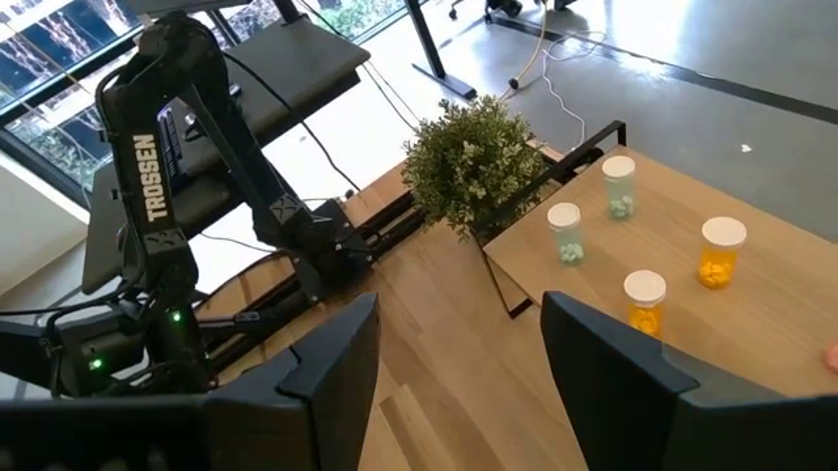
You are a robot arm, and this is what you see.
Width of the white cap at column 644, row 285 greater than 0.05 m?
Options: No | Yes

No

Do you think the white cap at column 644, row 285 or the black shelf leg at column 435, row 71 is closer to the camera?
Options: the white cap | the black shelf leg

the white cap

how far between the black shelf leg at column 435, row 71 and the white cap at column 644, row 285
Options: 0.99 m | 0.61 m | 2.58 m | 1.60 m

2.58 m

